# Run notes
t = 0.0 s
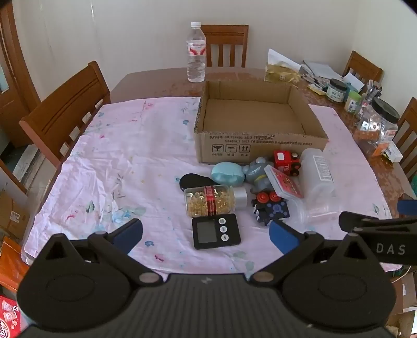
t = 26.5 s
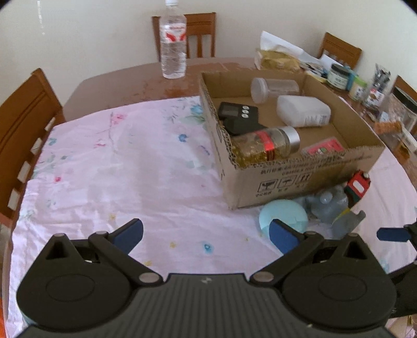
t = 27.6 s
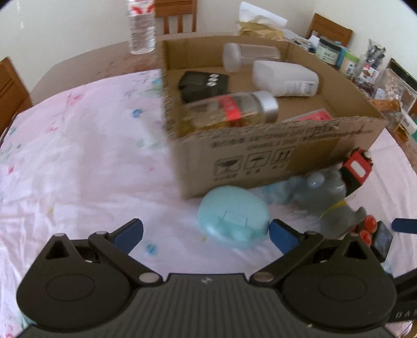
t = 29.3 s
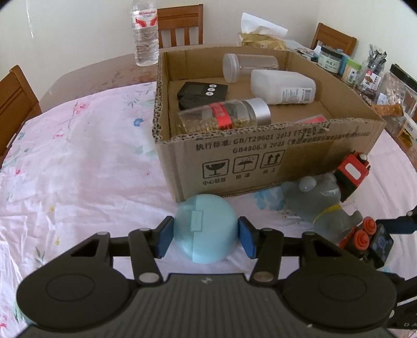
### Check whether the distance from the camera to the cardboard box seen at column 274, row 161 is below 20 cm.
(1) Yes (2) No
1

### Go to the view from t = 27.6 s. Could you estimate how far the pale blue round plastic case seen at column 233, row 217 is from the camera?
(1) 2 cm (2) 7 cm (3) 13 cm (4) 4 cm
3

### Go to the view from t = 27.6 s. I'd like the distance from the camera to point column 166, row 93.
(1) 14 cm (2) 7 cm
1

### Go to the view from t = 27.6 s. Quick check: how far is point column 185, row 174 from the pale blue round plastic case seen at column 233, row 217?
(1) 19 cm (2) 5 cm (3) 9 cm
2

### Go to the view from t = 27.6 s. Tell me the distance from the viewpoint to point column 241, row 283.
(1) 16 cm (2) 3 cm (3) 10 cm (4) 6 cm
4

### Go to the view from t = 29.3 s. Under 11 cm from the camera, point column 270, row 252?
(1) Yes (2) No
1

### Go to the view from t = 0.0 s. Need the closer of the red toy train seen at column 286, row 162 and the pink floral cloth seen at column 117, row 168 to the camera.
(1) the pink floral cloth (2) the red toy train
2

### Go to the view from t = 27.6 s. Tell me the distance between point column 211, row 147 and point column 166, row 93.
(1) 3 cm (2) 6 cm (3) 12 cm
2

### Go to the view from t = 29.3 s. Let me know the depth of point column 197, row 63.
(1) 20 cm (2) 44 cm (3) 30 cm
3

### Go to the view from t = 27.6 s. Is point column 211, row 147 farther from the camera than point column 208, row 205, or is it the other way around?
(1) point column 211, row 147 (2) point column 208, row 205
2

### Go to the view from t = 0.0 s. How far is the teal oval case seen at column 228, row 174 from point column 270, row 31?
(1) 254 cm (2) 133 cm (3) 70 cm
2

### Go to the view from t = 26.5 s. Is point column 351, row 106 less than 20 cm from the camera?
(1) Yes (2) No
2

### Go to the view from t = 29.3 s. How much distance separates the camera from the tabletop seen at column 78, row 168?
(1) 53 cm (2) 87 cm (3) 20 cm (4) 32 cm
3

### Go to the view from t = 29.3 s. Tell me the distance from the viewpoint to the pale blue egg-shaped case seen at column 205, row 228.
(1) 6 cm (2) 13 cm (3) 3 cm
2

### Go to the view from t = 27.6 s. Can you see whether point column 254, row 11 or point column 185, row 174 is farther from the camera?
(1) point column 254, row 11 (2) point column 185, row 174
1

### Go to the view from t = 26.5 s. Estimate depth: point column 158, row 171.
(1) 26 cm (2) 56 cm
1

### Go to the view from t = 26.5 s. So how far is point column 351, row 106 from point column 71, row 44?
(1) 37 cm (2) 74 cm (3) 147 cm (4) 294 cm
3

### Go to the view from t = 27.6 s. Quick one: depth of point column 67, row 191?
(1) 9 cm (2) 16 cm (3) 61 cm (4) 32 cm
2

